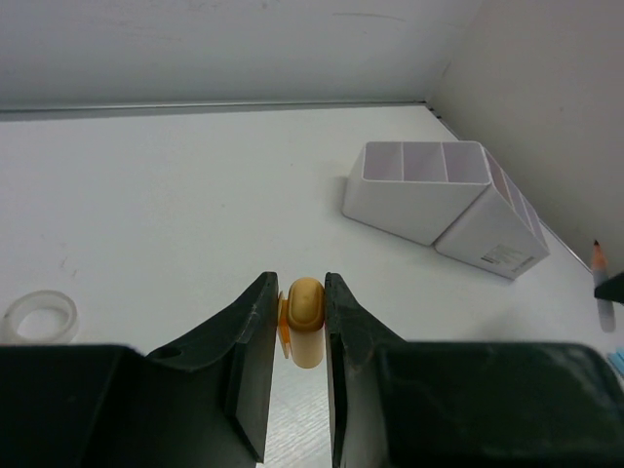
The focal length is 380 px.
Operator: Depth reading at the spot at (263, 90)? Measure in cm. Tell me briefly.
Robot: About 67.7 cm from the camera.
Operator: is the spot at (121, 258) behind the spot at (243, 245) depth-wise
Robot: no
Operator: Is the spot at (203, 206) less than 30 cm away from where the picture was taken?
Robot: no
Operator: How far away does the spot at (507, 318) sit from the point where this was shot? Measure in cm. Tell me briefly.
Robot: Roughly 51.9 cm from the viewpoint.
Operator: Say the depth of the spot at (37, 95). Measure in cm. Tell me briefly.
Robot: 49.7 cm.
